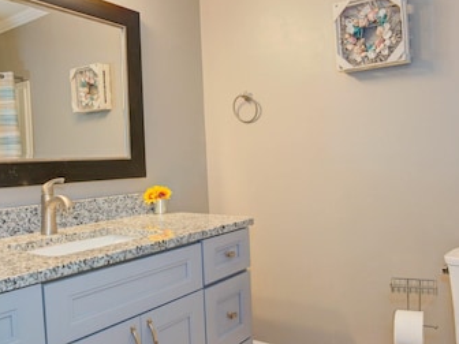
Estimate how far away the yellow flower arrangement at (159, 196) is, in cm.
199.4
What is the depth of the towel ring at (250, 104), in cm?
231.6
